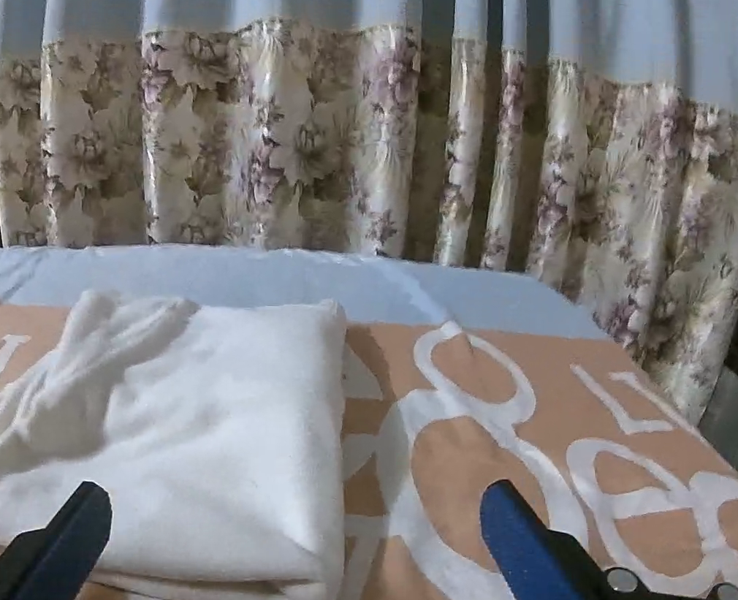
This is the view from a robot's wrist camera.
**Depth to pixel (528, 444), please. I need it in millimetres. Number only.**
288

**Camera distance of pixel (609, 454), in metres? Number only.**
0.283

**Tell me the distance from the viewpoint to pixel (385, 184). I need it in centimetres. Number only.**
78.2

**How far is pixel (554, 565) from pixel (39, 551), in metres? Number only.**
0.100

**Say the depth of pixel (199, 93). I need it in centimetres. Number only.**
76.8

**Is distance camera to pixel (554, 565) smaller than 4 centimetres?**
nope

